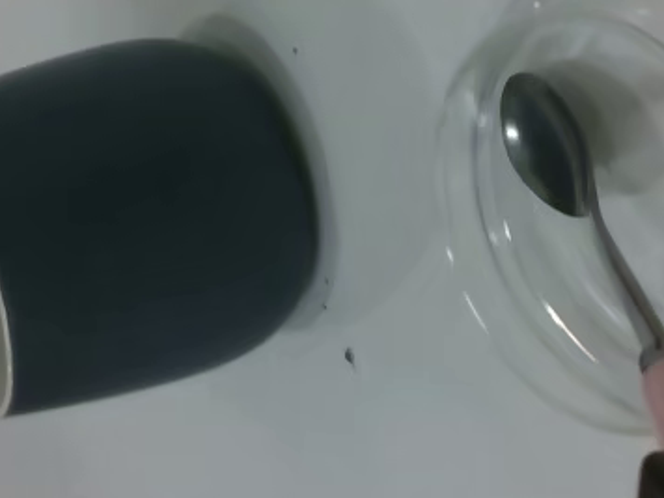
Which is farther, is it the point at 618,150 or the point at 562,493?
the point at 562,493

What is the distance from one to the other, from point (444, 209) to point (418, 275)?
0.022m

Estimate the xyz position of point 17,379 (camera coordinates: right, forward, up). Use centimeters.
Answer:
(-7.2, 26.1, -3.0)

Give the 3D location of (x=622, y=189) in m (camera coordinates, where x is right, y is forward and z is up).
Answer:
(0.054, 0.211, 0.011)

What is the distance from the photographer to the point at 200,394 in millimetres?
394

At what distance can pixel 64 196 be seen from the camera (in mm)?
257

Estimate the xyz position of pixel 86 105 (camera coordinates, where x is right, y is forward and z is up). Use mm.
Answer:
(-59, 272, 35)

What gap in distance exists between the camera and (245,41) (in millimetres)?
304

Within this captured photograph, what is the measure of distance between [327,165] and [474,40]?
0.067m

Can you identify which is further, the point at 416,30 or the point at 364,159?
the point at 364,159

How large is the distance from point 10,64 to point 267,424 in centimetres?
19.4

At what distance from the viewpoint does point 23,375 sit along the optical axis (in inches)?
10.27

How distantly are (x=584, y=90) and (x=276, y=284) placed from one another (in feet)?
0.356

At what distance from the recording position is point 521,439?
257mm

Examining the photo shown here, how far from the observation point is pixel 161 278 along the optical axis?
269 mm

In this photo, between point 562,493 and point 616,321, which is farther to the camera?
point 562,493

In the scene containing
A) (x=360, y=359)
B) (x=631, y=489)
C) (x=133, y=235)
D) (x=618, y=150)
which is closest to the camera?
(x=618, y=150)

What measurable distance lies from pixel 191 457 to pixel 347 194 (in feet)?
0.551

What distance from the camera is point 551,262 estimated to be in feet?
0.756

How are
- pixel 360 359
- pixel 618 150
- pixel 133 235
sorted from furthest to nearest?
pixel 360 359
pixel 133 235
pixel 618 150

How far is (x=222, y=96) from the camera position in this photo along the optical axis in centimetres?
28.9

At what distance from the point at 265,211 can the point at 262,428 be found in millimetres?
103

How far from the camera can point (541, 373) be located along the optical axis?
0.245 m
